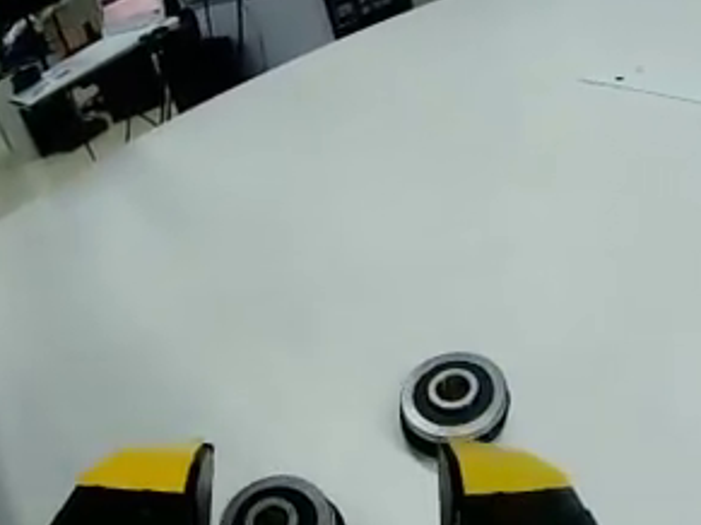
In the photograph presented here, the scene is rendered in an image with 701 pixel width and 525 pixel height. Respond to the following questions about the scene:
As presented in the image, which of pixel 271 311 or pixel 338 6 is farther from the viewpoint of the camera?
pixel 338 6

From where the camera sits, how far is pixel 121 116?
3.470 metres

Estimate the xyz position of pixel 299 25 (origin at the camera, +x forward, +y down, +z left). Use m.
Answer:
(2.130, -1.072, 0.219)

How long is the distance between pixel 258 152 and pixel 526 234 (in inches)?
10.98

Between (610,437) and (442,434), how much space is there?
0.222ft

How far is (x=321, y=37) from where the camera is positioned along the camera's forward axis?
2.091 metres

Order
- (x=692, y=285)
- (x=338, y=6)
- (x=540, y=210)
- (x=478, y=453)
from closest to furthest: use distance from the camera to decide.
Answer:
(x=478, y=453), (x=692, y=285), (x=540, y=210), (x=338, y=6)

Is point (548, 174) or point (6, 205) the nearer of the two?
point (548, 174)

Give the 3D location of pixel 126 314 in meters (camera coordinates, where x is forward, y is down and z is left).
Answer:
(0.310, 0.036, 0.145)

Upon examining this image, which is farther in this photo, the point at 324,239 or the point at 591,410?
the point at 324,239

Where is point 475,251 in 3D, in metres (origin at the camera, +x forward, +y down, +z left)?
(0.282, -0.005, -0.071)

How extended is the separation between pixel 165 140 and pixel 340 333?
16.69 inches

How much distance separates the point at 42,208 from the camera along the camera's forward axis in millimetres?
507

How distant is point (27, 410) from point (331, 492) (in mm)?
194

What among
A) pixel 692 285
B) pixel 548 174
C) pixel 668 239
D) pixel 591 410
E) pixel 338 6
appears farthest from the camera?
pixel 338 6

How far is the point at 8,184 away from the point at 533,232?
3.792 metres

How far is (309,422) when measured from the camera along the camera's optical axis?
0.707ft

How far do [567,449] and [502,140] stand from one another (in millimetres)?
262

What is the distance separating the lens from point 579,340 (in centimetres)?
21.4

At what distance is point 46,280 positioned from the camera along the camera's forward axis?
0.369 metres

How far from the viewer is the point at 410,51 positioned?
24.69 inches

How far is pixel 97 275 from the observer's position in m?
0.357

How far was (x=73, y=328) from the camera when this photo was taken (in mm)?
309
